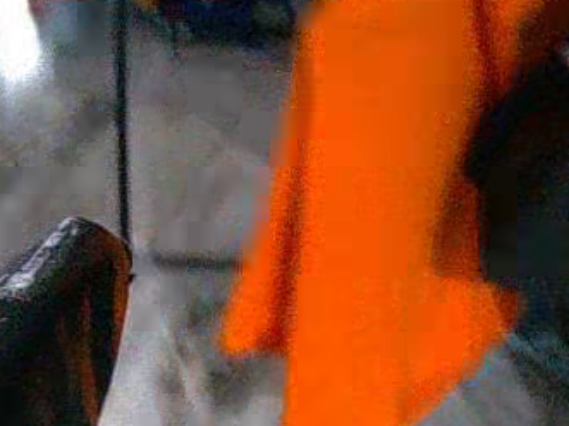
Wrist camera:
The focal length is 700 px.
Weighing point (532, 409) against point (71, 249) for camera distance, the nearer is point (71, 249).
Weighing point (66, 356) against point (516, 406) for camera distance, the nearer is point (66, 356).
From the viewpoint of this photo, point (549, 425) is 0.904 m away.
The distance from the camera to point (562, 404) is 0.927 m.
